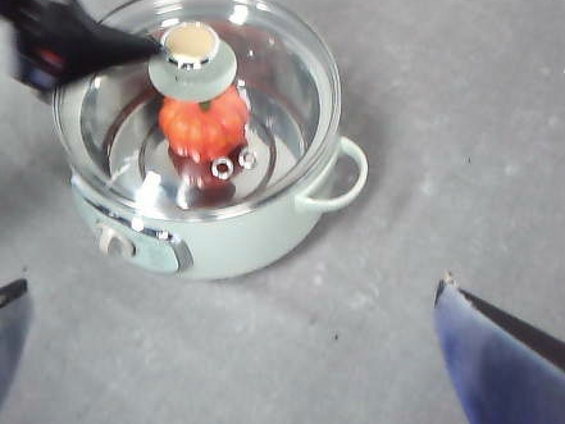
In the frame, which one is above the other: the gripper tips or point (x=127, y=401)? The gripper tips
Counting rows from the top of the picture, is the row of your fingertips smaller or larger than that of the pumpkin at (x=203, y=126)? Larger
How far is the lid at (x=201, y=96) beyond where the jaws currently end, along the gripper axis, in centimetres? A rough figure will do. ~33 cm
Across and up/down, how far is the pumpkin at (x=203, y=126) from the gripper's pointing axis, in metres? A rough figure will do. Left 0.03 m and down 0.06 m
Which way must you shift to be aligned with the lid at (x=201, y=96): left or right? Left
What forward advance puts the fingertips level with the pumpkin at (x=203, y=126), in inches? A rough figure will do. ~15 in
